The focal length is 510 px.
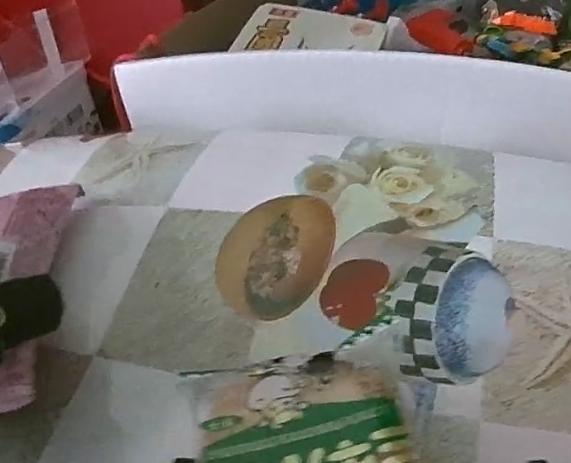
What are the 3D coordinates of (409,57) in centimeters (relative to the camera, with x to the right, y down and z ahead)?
(5.4, -8.3, 22.3)

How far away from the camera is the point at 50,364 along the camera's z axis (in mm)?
157

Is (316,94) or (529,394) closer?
(529,394)

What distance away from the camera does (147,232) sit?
194 mm

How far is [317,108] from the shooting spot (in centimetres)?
24.8

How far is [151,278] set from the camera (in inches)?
6.97

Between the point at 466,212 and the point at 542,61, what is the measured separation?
240mm

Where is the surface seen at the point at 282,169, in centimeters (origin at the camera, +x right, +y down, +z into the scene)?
(-0.1, -2.5, 20.5)

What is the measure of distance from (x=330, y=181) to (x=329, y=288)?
0.168ft

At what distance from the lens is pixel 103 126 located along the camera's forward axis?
0.46 meters

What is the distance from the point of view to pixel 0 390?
0.411 feet

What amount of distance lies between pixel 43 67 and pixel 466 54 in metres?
0.35

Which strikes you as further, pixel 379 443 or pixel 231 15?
pixel 231 15

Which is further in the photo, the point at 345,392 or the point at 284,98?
the point at 284,98

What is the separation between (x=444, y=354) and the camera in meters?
0.14

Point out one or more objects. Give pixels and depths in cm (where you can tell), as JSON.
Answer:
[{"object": "white foam board", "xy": [463, 101], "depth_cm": 22.2}, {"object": "pink packet", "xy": [8, 250]}]

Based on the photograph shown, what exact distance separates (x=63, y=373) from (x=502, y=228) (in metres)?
0.16

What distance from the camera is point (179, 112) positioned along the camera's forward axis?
27.9 cm
